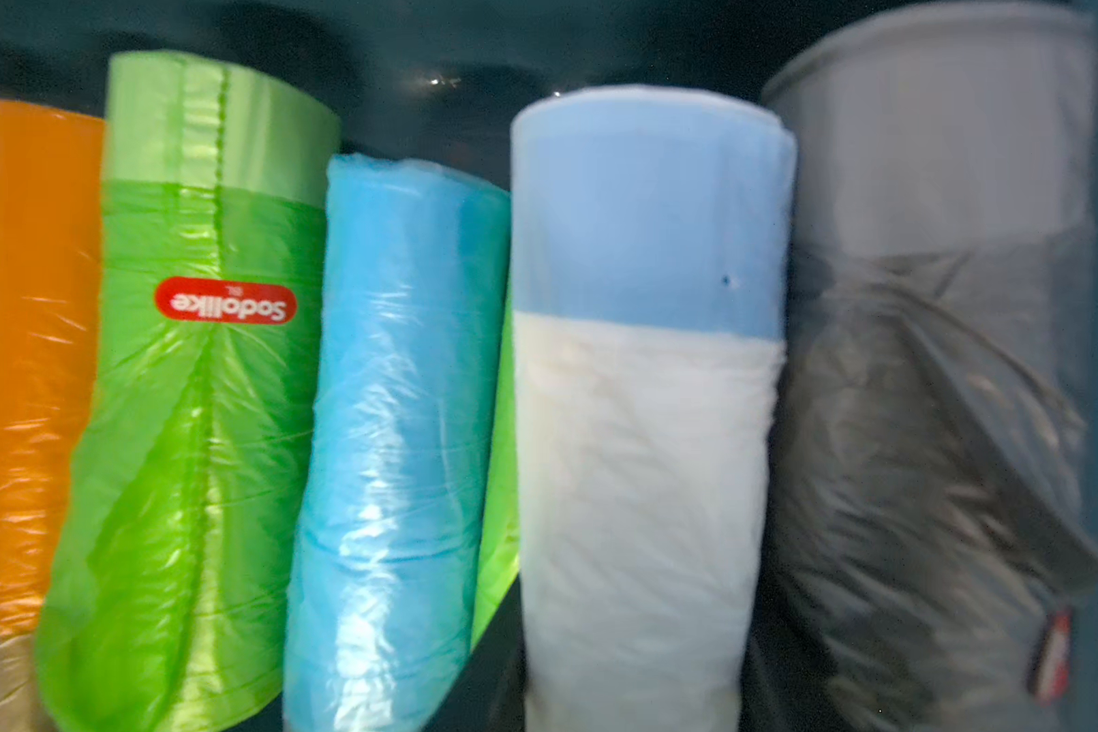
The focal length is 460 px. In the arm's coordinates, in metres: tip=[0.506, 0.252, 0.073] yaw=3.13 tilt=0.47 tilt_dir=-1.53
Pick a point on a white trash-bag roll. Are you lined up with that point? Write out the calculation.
White trash-bag roll: pixel (653, 174)
Going straight down, the gripper lands at: (635, 598)
Offset right in the picture ~ 0.000 m
Offset up in the picture ~ 0.069 m
Picture right, in the arm's axes = (cos(yaw), sin(yaw)) = (cos(3.13), sin(3.13)) = (-1.000, 0.012)
Picture up, in the arm's axes = (-sin(yaw), cos(yaw)) = (-0.012, -1.000)
Move = offset right * picture right + offset up * picture up = 0.000 * (-1.000, 0.012) + 0.069 * (-0.012, -1.000) = (-0.001, -0.069) m
Target = tip + move = (0.506, 0.252) + (-0.001, -0.069) = (0.505, 0.183) m
Length of the move = sqrt((-0.001)**2 + (-0.069)**2) = 0.069 m
Lined up (within 0.02 m)? 0.069 >= 0.02, so no
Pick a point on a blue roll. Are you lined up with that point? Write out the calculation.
Blue roll: pixel (385, 566)
Going straight down, the gripper lands at: (635, 598)
Offset right in the picture ~ -0.055 m
Offset up in the picture ~ 0.002 m
Picture right, in the arm's axes = (cos(yaw), sin(yaw)) = (cos(3.13), sin(3.13)) = (-1.000, 0.012)
Picture up, in the arm's axes = (-sin(yaw), cos(yaw)) = (-0.012, -1.000)
Move = offset right * picture right + offset up * picture up = -0.055 * (-1.000, 0.012) + 0.002 * (-0.012, -1.000) = (0.055, -0.003) m
Target = tip + move = (0.506, 0.252) + (0.055, -0.003) = (0.561, 0.249) m
Length of the move = sqrt(0.055**2 + (-0.003)**2) = 0.055 m
Lined up (within 0.02 m)? 0.055 >= 0.02, so no
